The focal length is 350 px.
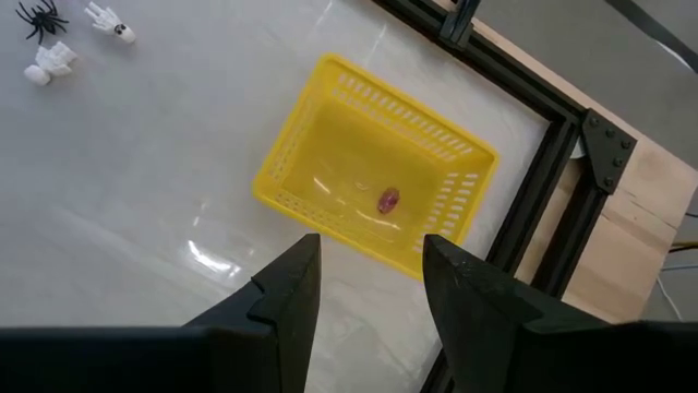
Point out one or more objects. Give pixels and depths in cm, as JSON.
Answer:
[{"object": "black spider", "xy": [44, 22], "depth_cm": 26.0}, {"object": "yellow tray", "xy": [371, 175], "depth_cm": 30.5}]

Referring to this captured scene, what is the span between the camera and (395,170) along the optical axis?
1.014ft

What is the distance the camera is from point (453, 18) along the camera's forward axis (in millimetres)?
299

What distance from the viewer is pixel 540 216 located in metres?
0.320

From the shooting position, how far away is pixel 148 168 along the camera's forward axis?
0.900 feet

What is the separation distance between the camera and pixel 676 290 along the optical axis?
124.9cm

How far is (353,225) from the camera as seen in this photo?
302mm

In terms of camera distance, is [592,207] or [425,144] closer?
[425,144]

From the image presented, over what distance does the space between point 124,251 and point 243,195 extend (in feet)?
0.323

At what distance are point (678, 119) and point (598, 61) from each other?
457mm

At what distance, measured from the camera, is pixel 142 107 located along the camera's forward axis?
274mm

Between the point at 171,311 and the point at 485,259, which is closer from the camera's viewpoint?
the point at 171,311

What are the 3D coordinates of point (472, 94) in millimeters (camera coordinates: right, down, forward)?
(116, -94, 329)

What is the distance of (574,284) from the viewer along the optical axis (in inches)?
13.61

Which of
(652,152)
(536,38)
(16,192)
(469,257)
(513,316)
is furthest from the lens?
(536,38)

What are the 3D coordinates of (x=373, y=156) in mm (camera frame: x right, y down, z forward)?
(22, -34, 305)

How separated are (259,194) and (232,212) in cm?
6.5
